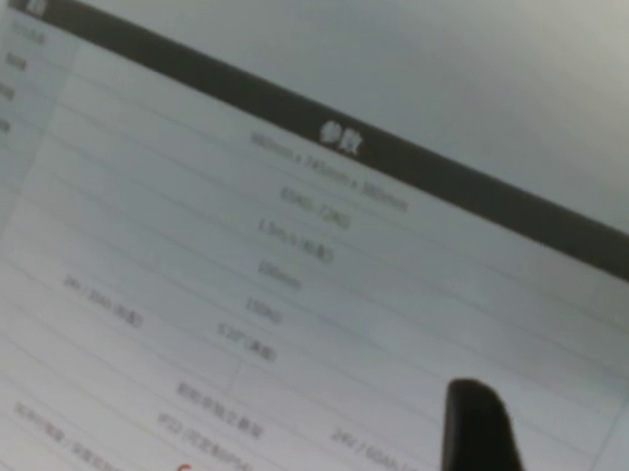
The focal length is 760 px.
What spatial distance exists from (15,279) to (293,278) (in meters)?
0.079

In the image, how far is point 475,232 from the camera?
15.9 cm

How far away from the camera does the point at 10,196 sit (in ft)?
0.674

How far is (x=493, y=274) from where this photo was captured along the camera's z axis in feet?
0.515

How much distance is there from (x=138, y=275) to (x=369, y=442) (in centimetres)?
6.9

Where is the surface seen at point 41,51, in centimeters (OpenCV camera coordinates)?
(-7.3, -4.9, 20.5)

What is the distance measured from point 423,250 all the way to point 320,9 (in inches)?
2.38

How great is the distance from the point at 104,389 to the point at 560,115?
12.3 centimetres

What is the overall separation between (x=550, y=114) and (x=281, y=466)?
0.095 m

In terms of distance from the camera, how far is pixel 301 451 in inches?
6.64

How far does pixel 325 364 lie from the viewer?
16.8 centimetres

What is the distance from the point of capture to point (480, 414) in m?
0.102

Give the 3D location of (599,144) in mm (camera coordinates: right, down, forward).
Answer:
(56, -18, 151)

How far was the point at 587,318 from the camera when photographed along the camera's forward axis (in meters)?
0.150

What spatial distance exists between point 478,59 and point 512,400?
0.071 m

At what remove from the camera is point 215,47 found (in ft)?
0.600

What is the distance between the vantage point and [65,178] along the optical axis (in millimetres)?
197

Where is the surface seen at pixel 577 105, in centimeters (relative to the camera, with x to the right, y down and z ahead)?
(5.2, -2.6, 15.3)
